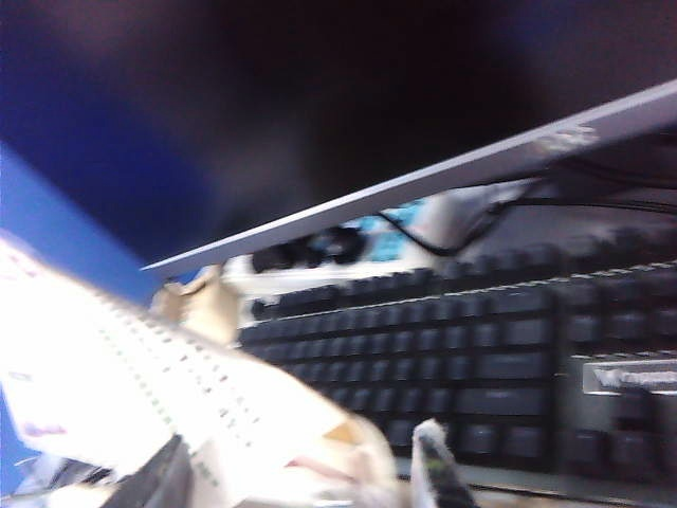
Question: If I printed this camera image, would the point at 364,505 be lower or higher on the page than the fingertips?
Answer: lower

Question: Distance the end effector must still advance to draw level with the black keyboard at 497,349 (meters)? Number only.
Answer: 0.138

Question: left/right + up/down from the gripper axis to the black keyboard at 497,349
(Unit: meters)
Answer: 0.090 to the right and 0.103 down

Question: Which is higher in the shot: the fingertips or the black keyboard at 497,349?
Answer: the black keyboard at 497,349

